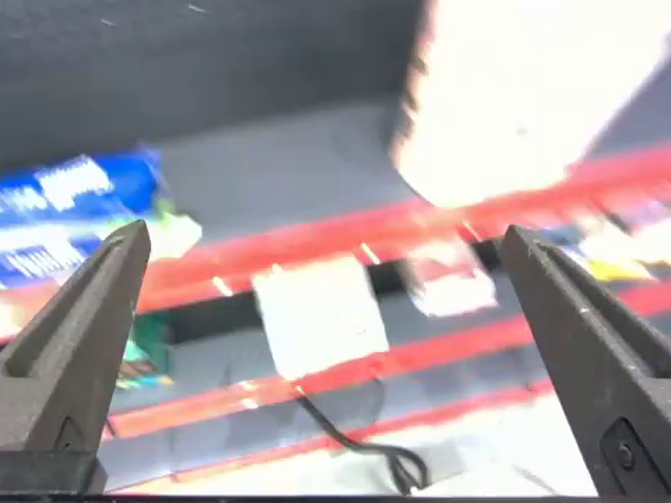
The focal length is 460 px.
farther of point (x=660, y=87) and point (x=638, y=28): Point (x=660, y=87)
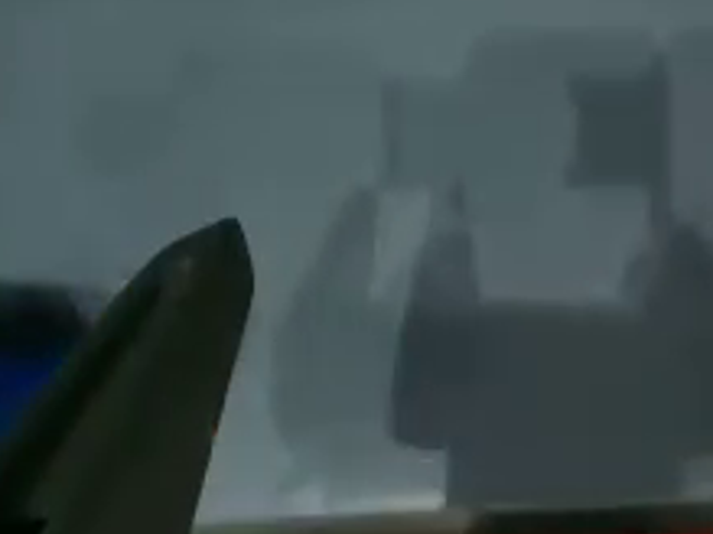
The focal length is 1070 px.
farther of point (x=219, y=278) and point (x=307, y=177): Point (x=307, y=177)
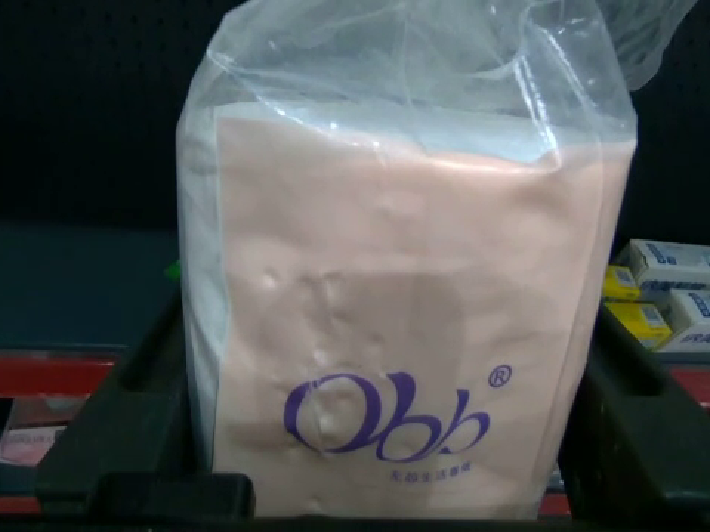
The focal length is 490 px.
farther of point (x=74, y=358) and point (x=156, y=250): Point (x=156, y=250)
